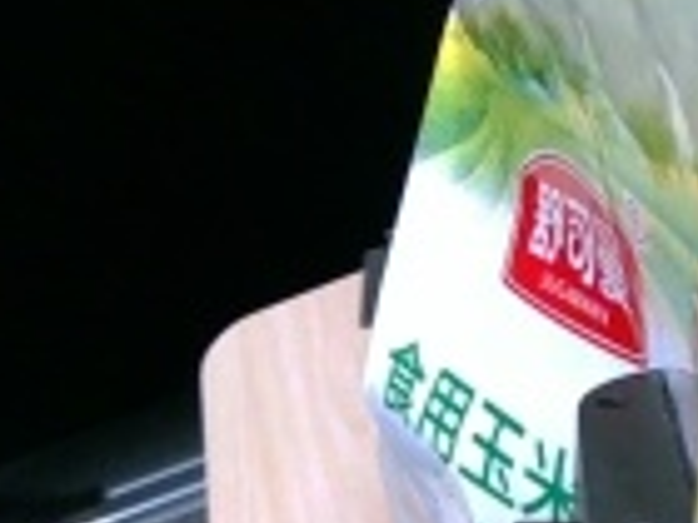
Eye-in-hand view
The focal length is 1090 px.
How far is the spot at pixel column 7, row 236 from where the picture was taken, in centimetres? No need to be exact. 107 centimetres
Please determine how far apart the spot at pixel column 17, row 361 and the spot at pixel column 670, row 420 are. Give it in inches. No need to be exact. 45 inches
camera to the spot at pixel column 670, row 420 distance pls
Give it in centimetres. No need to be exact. 10 centimetres
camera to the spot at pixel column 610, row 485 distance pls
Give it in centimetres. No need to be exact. 8 centimetres
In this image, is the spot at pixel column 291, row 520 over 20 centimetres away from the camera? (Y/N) Y
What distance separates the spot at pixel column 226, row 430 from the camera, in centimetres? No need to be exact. 45 centimetres
